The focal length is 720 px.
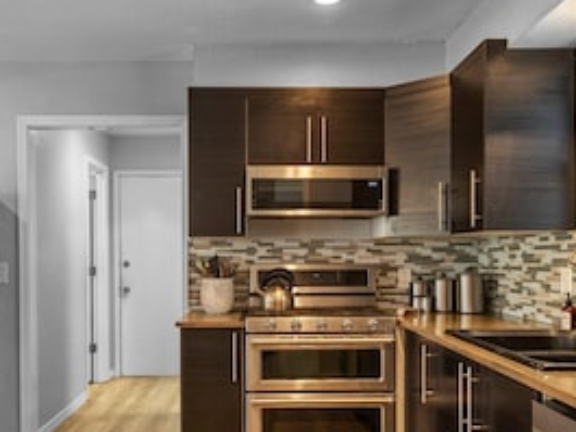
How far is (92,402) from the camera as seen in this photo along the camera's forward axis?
5.71m

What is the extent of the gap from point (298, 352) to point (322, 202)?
84 centimetres

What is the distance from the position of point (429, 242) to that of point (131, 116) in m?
1.90

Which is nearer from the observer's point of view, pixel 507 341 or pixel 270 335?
pixel 507 341

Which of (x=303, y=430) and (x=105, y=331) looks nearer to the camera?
(x=303, y=430)

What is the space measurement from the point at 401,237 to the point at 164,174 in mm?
3459

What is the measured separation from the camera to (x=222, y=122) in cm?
386

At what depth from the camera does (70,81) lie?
432cm

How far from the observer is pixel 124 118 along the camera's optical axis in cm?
429

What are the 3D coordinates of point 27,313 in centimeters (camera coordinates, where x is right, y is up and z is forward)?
(-154, -58, 418)

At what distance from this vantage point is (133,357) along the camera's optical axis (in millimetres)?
6823

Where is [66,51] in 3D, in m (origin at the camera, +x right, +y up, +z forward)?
(-1.26, 0.93, 4.11)

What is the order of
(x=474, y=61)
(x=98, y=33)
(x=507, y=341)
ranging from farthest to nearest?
(x=98, y=33) → (x=474, y=61) → (x=507, y=341)

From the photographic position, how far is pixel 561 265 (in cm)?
298

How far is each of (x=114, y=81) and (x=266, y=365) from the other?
2.00 meters

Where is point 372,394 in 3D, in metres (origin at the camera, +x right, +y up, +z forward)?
(0.41, -0.86, 3.43)

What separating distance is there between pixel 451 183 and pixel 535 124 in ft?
1.58

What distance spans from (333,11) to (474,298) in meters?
1.60

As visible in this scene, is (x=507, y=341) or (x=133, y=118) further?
(x=133, y=118)

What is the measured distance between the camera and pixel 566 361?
203 centimetres

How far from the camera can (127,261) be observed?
6822 mm

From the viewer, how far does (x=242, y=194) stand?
3.85m

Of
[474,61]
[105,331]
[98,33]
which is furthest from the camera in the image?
[105,331]
